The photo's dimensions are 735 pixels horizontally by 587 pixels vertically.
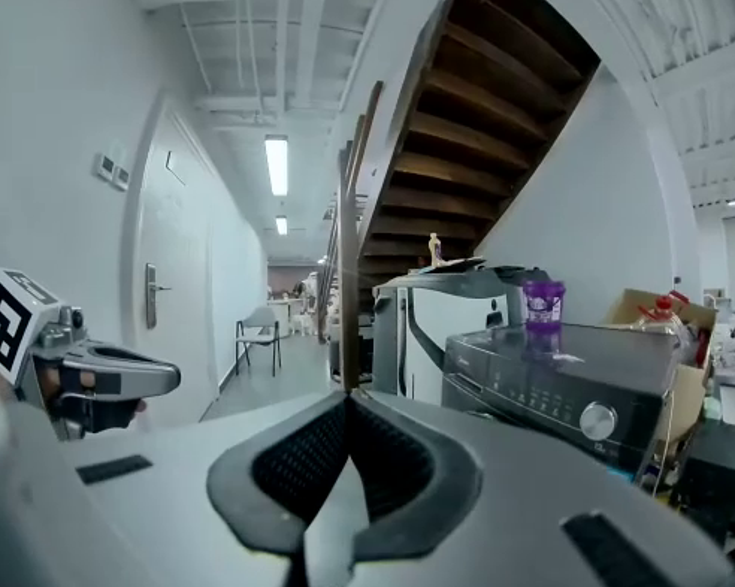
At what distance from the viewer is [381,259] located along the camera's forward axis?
2.24 metres

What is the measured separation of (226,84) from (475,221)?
240.8 centimetres

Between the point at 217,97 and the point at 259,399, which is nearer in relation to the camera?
the point at 217,97

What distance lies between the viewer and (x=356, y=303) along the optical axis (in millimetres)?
2006

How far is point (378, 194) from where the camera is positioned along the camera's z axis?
1.49 m

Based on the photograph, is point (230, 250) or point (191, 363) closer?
point (191, 363)

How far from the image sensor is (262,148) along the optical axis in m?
2.07

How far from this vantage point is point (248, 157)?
2194 mm

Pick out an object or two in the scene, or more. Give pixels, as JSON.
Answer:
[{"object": "machine", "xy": [569, 380]}]

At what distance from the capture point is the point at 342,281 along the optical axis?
196.6cm

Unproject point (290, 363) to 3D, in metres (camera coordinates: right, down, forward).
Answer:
(-1.007, 0.940, 2.833)

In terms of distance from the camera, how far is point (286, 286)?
3880 millimetres

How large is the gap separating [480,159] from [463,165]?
0.13 m

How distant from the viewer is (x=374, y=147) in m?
1.66

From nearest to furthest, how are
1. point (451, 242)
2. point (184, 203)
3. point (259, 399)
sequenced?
1. point (184, 203)
2. point (259, 399)
3. point (451, 242)

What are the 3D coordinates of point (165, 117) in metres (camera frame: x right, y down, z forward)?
(-1.105, -0.971, 0.761)

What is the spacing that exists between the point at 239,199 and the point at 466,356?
10.457 feet

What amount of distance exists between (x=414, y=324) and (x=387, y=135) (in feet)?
3.87
